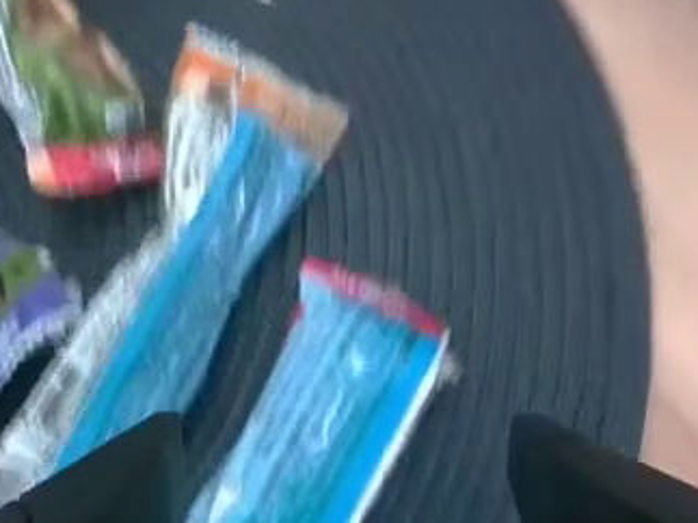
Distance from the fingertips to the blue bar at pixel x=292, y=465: 3.2 cm.
